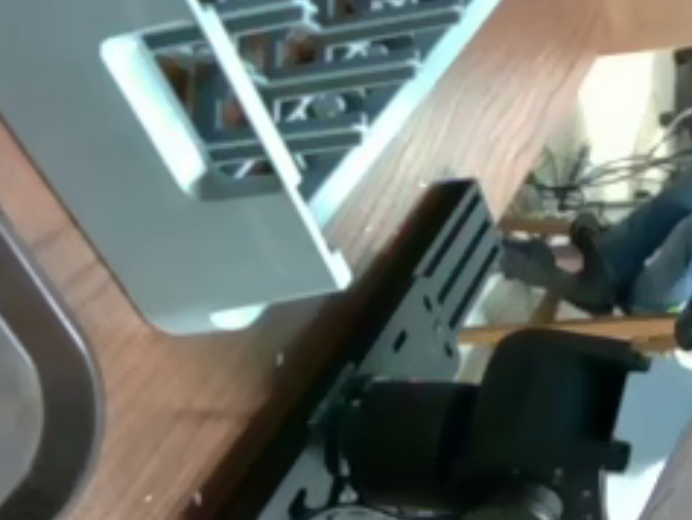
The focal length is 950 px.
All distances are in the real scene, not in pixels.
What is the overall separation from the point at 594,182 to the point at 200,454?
107.20 inches

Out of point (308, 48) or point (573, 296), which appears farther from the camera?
point (573, 296)

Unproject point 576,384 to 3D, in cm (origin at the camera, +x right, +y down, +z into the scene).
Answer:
(9.6, 5.2, 38.6)

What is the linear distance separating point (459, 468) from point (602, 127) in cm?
286.8

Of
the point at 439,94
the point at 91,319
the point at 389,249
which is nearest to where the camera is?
the point at 91,319

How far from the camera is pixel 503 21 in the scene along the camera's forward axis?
691 millimetres

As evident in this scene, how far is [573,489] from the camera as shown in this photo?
378 millimetres

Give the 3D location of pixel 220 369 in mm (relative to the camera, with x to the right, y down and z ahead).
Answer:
(-54, 50, 448)

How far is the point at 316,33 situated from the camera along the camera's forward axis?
19.15 inches

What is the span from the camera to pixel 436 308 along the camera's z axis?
554 mm

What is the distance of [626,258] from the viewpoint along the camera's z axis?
193.1 cm

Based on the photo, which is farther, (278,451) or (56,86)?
(278,451)

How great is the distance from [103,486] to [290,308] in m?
0.131

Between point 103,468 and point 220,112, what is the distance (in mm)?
152

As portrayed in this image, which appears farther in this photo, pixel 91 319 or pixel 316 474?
pixel 316 474

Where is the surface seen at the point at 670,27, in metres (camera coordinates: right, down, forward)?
(0.299, -0.218, 0.849)

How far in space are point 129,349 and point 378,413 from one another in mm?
115

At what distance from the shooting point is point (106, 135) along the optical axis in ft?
1.153

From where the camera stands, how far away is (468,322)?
59.8 cm

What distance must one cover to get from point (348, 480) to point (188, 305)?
12.6 centimetres

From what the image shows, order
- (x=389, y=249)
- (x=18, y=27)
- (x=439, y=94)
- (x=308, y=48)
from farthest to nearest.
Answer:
(x=439, y=94) > (x=389, y=249) > (x=308, y=48) > (x=18, y=27)

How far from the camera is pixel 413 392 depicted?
0.450 m

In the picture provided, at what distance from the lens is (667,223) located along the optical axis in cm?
191.5
